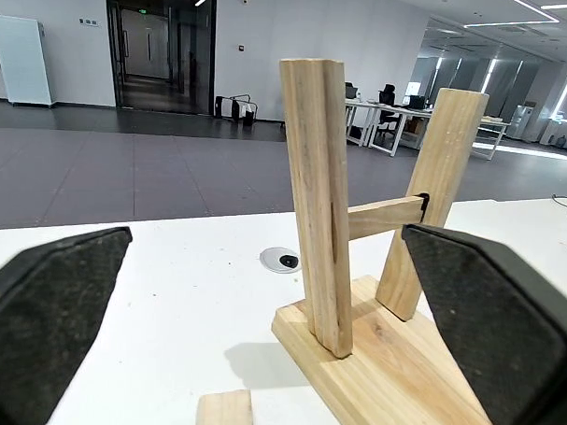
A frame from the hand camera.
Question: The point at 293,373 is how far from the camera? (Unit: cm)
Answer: ~23.7cm

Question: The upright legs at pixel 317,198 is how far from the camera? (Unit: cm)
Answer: ~18.2cm

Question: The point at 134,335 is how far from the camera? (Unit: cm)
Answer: ~25.1cm

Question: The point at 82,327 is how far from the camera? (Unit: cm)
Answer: ~7.1cm

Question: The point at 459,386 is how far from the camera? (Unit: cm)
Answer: ~22.0cm

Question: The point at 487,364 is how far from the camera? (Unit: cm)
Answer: ~5.9cm

